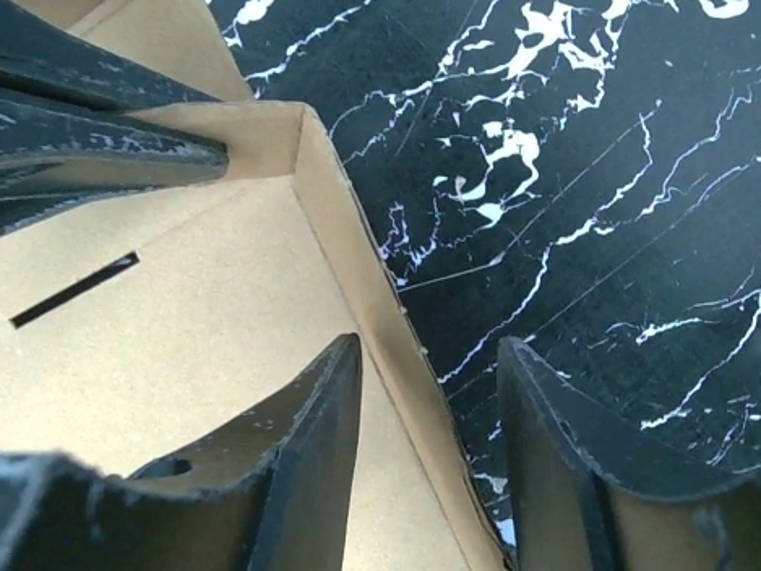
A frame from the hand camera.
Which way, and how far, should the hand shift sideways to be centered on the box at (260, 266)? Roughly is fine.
left: 0.05 meters

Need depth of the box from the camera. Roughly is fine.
0.18 meters

